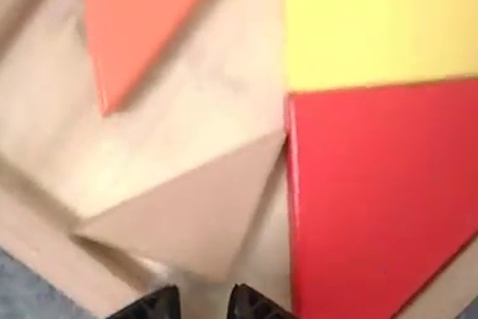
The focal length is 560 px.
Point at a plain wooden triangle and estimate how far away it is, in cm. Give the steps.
Position in the image: (189, 222)
Edge pixels: (177, 178), (223, 277)
Size in pixels = sqrt((223 - 177)**2 + (277 - 178)**2) = 109 px
Physical size ~ 2.4 cm
Distance = focal length * physical size / size in pixels = 560 * 2.4 / 109 = 12.3 cm
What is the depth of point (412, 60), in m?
0.111
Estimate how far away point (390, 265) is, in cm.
12.0
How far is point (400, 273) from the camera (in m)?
0.120
